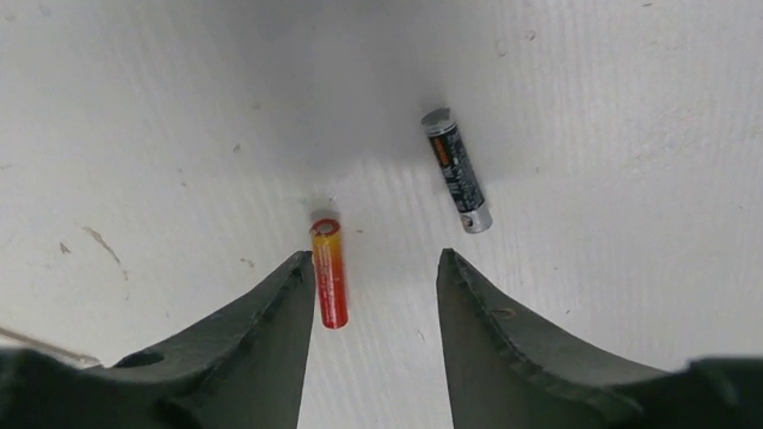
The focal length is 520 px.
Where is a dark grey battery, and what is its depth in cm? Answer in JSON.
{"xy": [438, 123], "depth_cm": 15.5}
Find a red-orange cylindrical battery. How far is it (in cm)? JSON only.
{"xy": [326, 238], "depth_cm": 18.1}
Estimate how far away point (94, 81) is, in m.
0.163
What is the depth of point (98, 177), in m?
0.181
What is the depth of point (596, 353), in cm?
7.8
